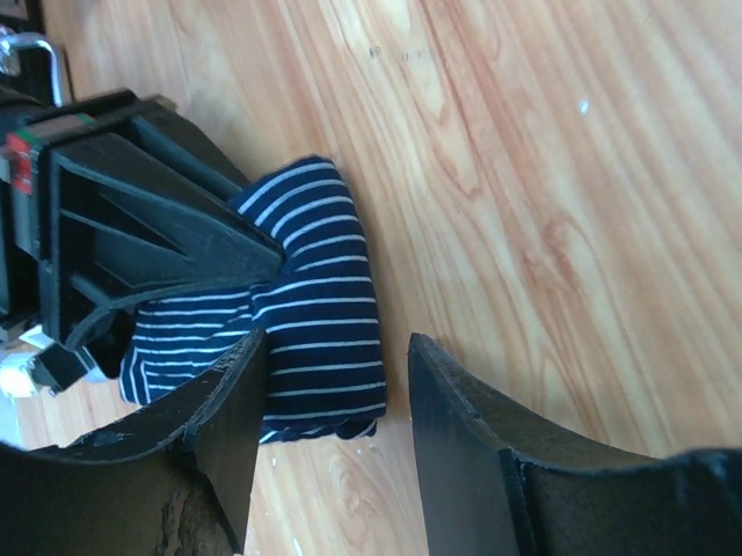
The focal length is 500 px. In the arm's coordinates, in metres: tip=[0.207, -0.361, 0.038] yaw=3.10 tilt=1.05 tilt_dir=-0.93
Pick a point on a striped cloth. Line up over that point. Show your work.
Striped cloth: pixel (312, 309)
Where the gripper would land: (354, 338)
Offset right in the picture ~ -0.011 m
Offset up in the picture ~ 0.008 m
Picture right, in the arm's axes = (cos(yaw), sin(yaw)) = (cos(3.10), sin(3.10)) = (-0.999, 0.042)
Picture up, in the arm's axes = (-sin(yaw), cos(yaw)) = (-0.042, -0.999)
Move = offset right * picture right + offset up * picture up = -0.011 * (-0.999, 0.042) + 0.008 * (-0.042, -0.999) = (0.011, -0.008) m
Target = tip + move = (0.207, -0.361) + (0.011, -0.008) = (0.218, -0.369) m
Length of the move = sqrt(0.011**2 + (-0.008)**2) = 0.014 m
Lined up before the move (within 0.02 m)? 0.014 < 0.02, so yes
